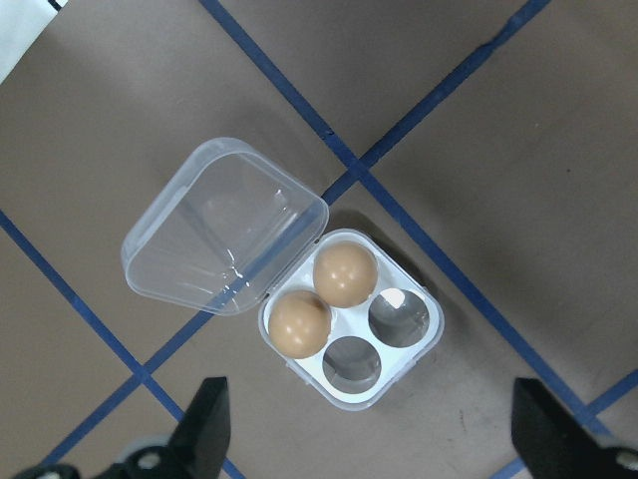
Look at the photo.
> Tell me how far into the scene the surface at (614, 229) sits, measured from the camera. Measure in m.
around 0.313 metres
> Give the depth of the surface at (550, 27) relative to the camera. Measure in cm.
around 30.2 centimetres
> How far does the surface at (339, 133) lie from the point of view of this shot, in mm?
around 329 millimetres
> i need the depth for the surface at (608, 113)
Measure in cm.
around 30.4 centimetres
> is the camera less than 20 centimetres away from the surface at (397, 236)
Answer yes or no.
no
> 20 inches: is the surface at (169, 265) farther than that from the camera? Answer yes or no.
no
